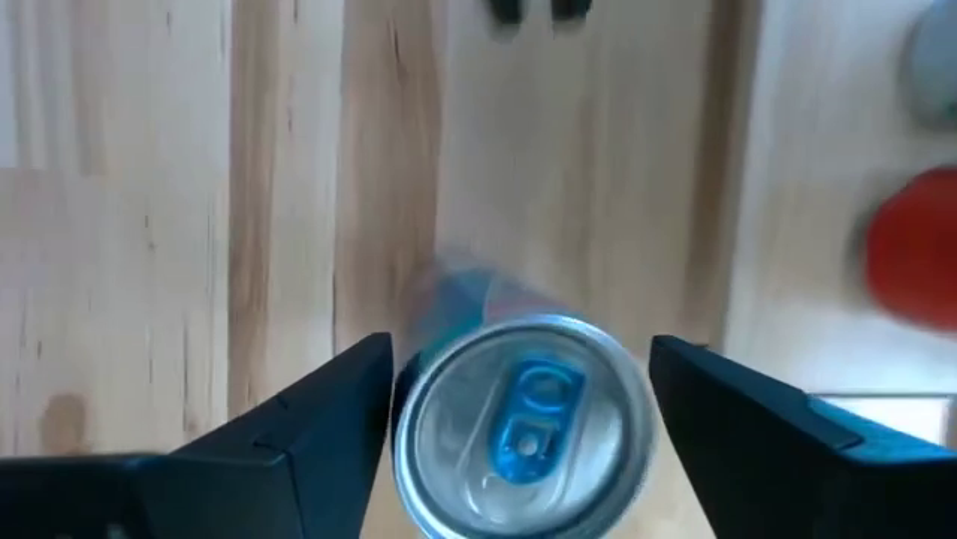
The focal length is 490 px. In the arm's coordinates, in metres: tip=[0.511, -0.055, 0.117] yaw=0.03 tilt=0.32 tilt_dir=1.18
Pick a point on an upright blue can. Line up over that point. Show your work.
Upright blue can: at (521, 427)
Where the gripper would land: (533, 353)
Gap right in the image ≈ -0.005 m
Gap up in the image ≈ -0.013 m
Image right, in the arm's axes = (cos(yaw), sin(yaw)) = (cos(0.03), sin(0.03)) = (1.000, 0.030)
Image up, in the arm's axes = (-sin(yaw), cos(yaw)) = (-0.030, 1.000)
Move = gap right * image right + gap up * image up = -0.005 * (1.000, 0.030) + (-0.013) * (-0.030, 1.000) = (-0.005, -0.013) m
New position = tip + move = (0.511, -0.055) + (-0.005, -0.013) = (0.506, -0.068) m
Distance to move = sqrt((-0.005)^2 + (-0.013)^2) = 0.014 m
Lined up to begin with (within 0.02 m)? 0.014 < 0.02, so yes
